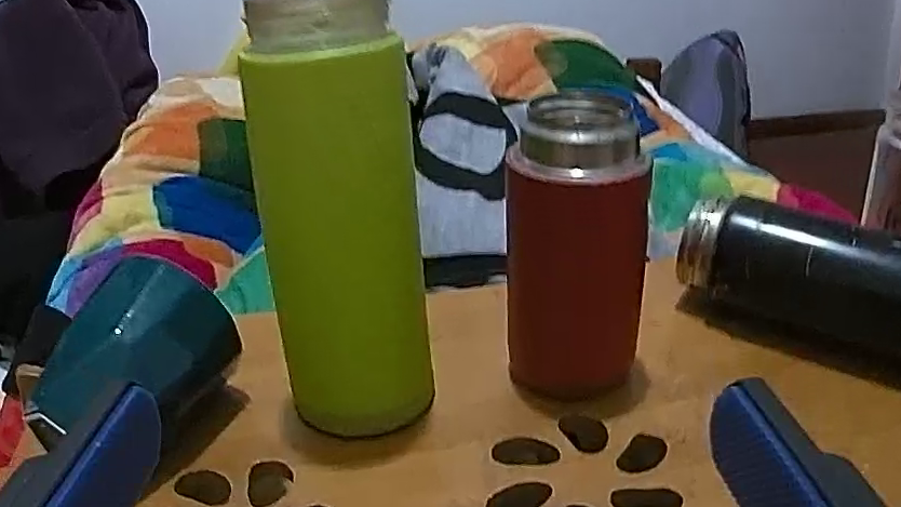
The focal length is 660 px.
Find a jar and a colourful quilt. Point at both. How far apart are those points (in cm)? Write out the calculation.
Jar: pixel (577, 168), depth ~ 24.3 cm
Colourful quilt: pixel (175, 197), depth ~ 69.2 cm
Difference across the image ~ 34.1 cm
Depth difference = 69.2 - 24.3 = 44.9 cm
Total distance = sqrt(difference across the image**2 + depth difference**2) = sqrt(34.1**2 + 44.9**2) = 56.4 cm
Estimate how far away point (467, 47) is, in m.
1.053
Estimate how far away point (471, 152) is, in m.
0.588
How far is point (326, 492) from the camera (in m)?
0.238
